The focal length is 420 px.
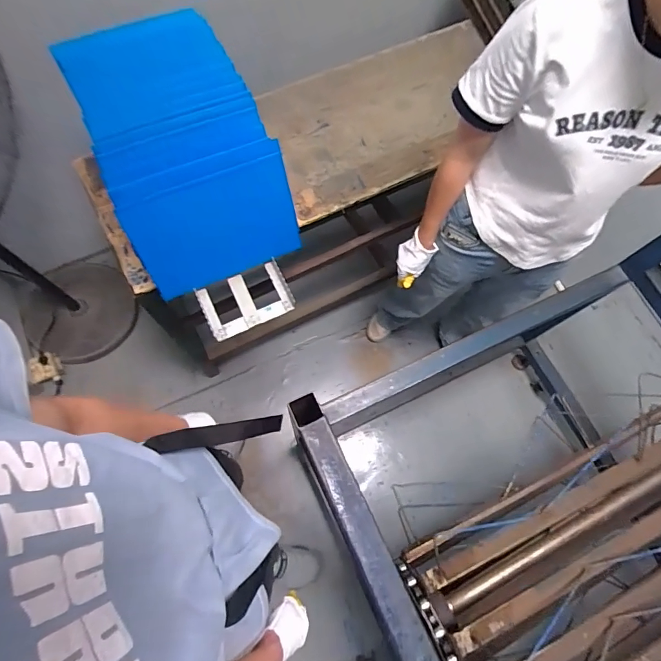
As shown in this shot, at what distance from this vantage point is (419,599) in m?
0.642

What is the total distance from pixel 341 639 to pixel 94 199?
1453mm

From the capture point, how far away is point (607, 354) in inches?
67.36

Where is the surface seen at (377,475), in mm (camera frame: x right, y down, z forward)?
(168, 520, 1504)

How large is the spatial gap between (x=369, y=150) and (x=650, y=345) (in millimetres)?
1418

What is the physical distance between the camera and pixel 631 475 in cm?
71.4

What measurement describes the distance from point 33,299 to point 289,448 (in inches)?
41.45

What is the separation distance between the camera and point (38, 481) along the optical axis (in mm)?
290

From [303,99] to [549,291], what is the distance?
2.622 feet

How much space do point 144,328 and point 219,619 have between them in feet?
4.313

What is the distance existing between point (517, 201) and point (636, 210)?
890 mm

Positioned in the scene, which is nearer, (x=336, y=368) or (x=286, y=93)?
(x=286, y=93)

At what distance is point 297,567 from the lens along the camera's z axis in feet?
4.589

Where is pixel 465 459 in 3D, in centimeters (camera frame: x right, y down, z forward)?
(48.6, 46.3, 150.5)

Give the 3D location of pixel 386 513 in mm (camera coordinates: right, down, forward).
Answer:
(194, 634, 1453)

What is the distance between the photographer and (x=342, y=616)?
1.357 m

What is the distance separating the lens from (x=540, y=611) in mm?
612

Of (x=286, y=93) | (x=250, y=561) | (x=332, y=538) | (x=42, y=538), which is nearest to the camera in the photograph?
(x=42, y=538)

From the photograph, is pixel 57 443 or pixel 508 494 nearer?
pixel 57 443

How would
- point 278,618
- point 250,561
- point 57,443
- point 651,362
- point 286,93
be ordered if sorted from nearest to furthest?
1. point 57,443
2. point 250,561
3. point 278,618
4. point 286,93
5. point 651,362

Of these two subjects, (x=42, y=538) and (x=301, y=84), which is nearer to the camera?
(x=42, y=538)

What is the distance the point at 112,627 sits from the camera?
0.294 m

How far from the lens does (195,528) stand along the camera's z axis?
45.3 cm
